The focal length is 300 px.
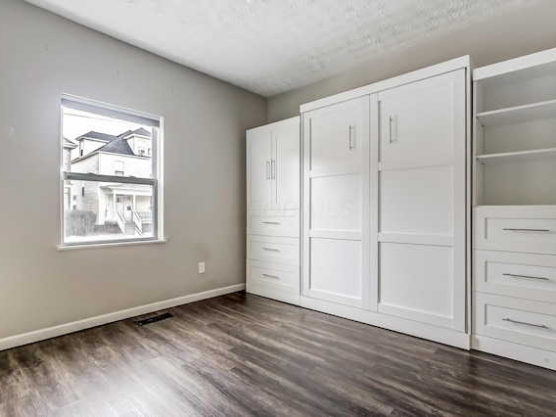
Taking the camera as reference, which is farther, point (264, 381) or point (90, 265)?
point (90, 265)

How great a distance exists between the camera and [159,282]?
327 cm

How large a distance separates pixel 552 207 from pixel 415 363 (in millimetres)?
1359

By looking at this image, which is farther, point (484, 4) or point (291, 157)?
point (291, 157)

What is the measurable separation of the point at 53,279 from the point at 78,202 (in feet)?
2.25

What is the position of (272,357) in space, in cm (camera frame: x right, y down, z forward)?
(-3, 106, 215)

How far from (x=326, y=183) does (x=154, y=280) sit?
206 centimetres

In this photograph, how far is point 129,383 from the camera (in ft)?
6.12

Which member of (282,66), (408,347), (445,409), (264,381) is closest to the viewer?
(445,409)

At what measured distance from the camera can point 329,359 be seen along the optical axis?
6.89 ft

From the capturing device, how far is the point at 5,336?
2.37 metres

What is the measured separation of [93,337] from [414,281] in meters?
2.70

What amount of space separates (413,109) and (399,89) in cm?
22

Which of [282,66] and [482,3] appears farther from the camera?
[282,66]

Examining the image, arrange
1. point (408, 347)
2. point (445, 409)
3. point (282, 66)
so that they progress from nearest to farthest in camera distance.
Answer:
1. point (445, 409)
2. point (408, 347)
3. point (282, 66)

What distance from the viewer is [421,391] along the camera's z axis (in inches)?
66.9

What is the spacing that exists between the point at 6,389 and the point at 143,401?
0.86 metres

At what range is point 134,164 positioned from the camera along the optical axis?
3.19 meters

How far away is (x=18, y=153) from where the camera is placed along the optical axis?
2.42 meters

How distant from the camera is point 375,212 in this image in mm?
2706

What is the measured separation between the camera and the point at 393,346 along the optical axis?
7.52ft

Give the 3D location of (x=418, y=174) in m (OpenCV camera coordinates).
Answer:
(1.17, -0.28, 2.47)

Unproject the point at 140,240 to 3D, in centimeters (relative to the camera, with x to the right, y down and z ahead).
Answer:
(-140, 33, 318)
